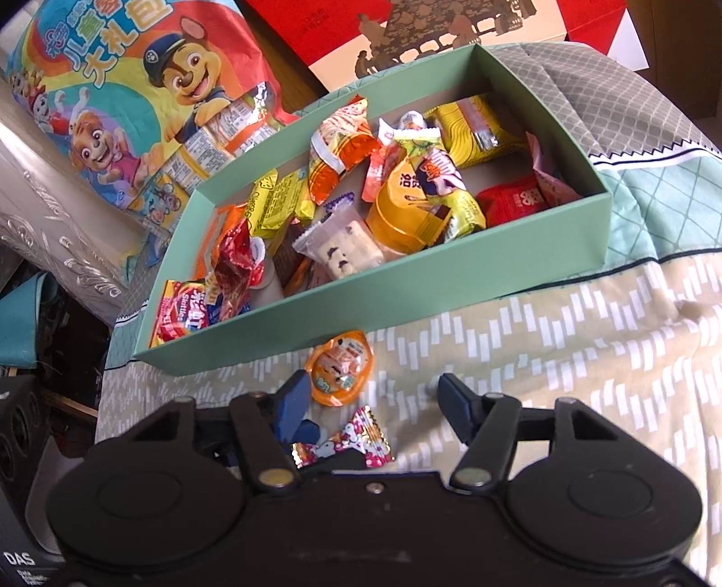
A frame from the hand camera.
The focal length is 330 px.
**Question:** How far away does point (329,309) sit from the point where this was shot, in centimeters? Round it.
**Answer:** About 19 centimeters.

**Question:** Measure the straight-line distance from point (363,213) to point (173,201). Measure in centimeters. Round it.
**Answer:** About 32 centimeters.

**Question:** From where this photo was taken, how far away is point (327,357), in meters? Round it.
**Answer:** About 0.20 meters.

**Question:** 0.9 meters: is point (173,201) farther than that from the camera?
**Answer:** No.

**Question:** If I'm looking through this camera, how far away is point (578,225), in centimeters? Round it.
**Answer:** About 13 centimeters.

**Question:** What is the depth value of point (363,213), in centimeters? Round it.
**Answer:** About 27 centimeters.

